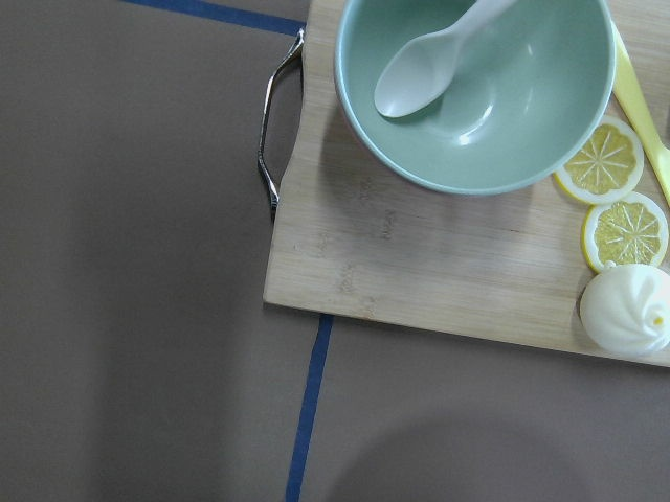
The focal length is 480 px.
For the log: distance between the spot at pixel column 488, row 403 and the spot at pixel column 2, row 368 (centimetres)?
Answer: 31.9 centimetres
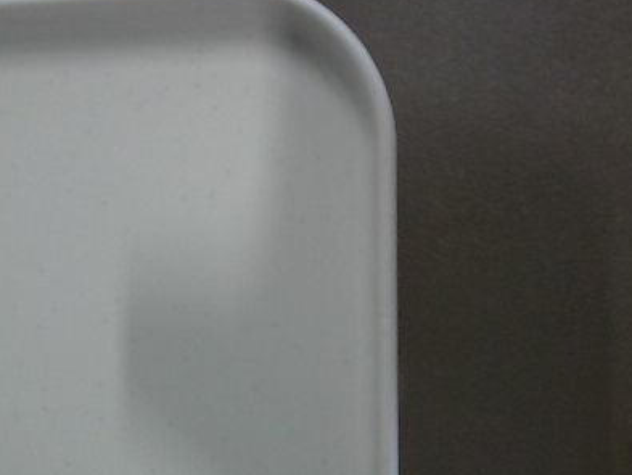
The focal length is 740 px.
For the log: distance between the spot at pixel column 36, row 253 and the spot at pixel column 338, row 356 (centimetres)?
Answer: 7.6 centimetres
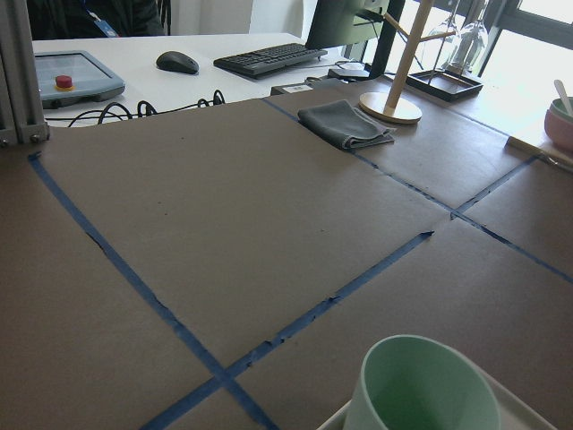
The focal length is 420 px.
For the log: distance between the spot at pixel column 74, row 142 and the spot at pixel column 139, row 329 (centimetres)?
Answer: 30.3 centimetres
